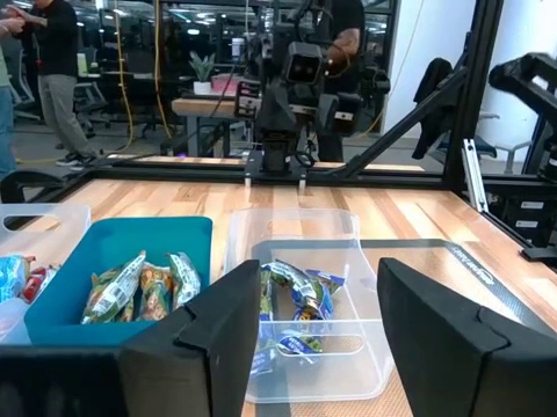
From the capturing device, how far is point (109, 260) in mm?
417

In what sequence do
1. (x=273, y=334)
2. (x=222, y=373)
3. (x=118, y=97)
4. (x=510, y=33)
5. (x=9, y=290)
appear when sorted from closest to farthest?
(x=222, y=373) → (x=273, y=334) → (x=9, y=290) → (x=510, y=33) → (x=118, y=97)

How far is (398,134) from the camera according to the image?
72.3 centimetres

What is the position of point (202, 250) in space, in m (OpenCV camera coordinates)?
(-0.087, 0.049, 0.434)

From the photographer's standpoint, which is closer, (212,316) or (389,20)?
(212,316)

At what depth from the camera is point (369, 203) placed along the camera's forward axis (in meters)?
0.679

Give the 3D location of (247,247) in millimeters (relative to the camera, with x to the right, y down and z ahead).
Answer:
(-42, 53, 514)

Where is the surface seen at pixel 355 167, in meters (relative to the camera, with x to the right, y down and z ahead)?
(0.157, -0.083, 0.761)

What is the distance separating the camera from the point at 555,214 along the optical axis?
0.775 metres

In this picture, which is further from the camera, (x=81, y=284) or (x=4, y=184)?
(x=4, y=184)

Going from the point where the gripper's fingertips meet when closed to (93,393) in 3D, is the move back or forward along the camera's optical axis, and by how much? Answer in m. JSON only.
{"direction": "back", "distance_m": 0.073}

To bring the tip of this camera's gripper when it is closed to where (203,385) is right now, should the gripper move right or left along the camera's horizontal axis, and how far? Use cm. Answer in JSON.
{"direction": "left", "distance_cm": 2.4}

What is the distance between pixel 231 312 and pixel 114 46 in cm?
400.9

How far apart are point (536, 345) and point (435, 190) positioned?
0.765 meters

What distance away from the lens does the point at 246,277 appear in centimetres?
9.0

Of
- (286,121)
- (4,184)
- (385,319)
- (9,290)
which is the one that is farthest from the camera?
(4,184)

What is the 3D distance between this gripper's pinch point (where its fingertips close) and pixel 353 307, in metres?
0.302

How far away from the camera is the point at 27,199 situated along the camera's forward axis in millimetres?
647

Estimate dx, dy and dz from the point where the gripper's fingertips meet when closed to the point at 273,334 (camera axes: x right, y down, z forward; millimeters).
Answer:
(-16, 64, 143)

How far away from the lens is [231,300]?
7.7 cm

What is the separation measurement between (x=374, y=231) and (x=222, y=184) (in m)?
0.322

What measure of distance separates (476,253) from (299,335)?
14.51 inches

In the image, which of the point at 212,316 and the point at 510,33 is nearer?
the point at 212,316

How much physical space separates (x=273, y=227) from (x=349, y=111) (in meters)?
0.210

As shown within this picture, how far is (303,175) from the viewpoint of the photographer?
2.417ft

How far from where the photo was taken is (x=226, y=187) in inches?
28.92

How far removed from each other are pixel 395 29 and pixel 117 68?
8.422ft
